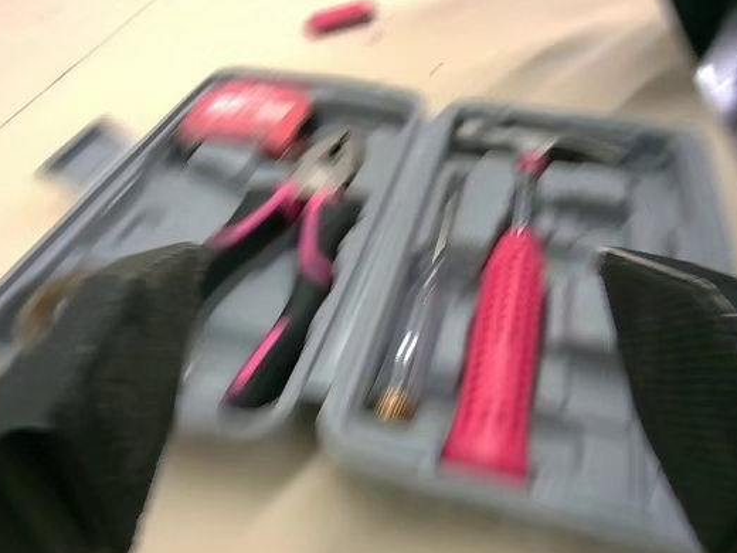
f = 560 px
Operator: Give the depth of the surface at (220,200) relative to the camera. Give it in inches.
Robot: 9.9 in
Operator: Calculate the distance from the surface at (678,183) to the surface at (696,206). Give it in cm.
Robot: 2.3 cm
